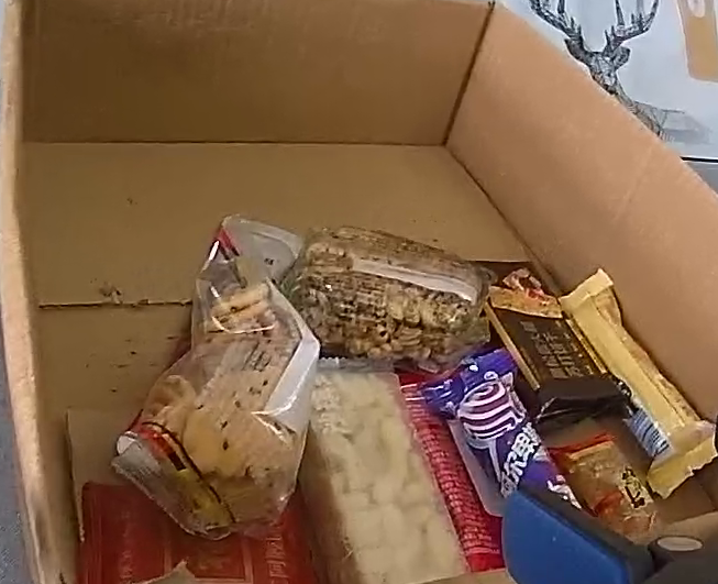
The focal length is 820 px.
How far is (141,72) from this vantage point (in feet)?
1.384

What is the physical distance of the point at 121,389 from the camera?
1.043 feet

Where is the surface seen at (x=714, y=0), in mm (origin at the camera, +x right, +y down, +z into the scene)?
(408, -322, 818)

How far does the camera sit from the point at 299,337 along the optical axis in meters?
0.264

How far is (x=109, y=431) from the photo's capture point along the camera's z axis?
0.296 m

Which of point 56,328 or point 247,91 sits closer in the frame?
point 56,328

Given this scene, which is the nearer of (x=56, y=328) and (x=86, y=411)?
(x=86, y=411)

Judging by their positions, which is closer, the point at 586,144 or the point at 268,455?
the point at 268,455

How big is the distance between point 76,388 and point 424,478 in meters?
0.142

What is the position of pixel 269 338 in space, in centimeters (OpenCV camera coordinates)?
(-2.8, 1.5, 26.0)

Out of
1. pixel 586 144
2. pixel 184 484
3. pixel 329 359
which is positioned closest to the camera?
pixel 184 484

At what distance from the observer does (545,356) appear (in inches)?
14.24

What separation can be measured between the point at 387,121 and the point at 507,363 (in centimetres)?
22.4

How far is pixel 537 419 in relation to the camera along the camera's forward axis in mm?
338

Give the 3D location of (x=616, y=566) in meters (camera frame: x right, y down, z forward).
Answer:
(0.035, 0.036, 0.100)

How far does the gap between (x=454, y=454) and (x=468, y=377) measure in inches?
1.24

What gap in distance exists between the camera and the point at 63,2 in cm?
37.8

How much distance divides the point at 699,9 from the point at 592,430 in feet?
2.143

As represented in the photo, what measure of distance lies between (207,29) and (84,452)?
0.244m

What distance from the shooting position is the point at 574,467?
0.325 m

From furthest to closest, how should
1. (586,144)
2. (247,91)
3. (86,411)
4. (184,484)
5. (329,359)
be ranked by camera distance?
(247,91)
(586,144)
(329,359)
(86,411)
(184,484)

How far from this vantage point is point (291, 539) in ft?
0.886

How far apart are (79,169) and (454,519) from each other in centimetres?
27.0
